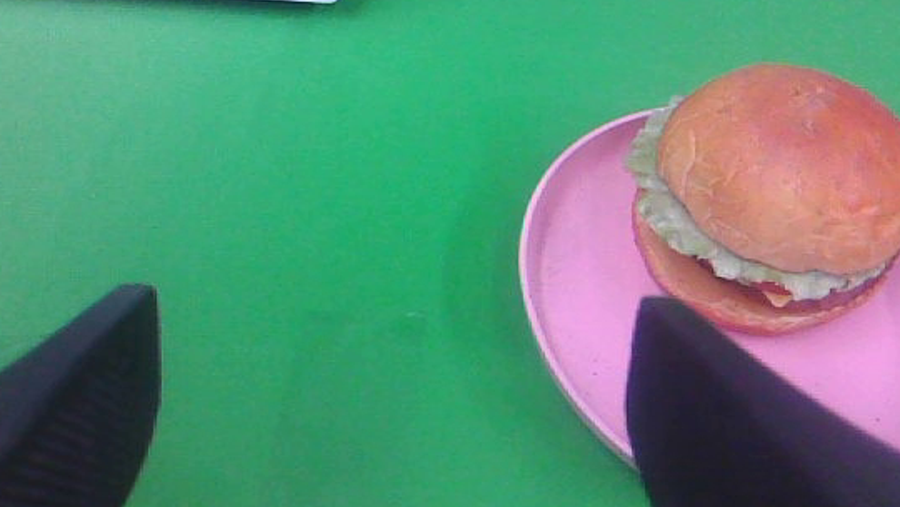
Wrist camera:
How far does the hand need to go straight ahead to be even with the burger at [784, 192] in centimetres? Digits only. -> 16.2
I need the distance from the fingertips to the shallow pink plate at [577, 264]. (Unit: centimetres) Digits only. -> 26.8
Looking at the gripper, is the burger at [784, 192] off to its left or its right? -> right
